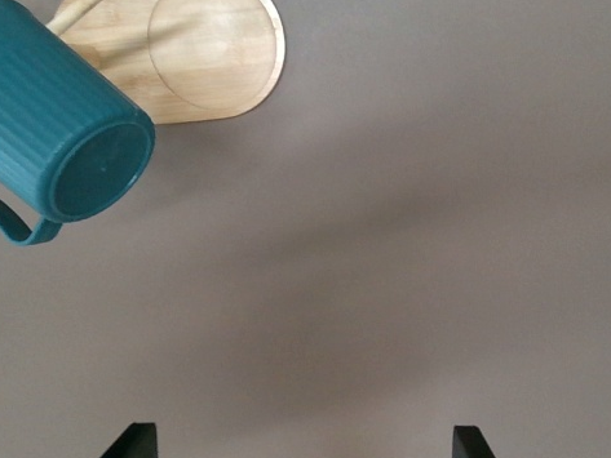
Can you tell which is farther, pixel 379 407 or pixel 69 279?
pixel 379 407

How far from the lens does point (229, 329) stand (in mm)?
583

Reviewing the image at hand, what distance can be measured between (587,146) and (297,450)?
49.9cm

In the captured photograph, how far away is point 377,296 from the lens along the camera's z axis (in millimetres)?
567

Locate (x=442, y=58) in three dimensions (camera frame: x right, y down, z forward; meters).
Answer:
(0.135, -0.168, 0.489)

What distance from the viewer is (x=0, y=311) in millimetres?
579

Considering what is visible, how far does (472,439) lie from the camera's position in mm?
132

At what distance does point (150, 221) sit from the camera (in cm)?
54.5

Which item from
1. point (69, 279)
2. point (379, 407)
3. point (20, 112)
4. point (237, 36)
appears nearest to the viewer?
point (20, 112)

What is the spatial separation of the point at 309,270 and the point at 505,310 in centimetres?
23.6

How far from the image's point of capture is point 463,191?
0.529 meters

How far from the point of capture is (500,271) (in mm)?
556

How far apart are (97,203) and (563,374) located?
1.868 ft

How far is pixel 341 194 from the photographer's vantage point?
0.532m

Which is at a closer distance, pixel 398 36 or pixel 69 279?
pixel 398 36

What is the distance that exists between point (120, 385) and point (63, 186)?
411mm

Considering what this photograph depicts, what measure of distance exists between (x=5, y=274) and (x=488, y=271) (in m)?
0.536

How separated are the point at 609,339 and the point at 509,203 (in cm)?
22.7

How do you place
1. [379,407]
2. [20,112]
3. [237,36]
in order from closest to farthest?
[20,112], [237,36], [379,407]

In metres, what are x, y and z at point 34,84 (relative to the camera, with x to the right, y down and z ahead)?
(-0.133, -0.071, 0.256)

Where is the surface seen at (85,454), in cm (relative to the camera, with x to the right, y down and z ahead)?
(-27.7, 28.6, 63.9)

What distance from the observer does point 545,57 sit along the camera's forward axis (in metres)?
0.486
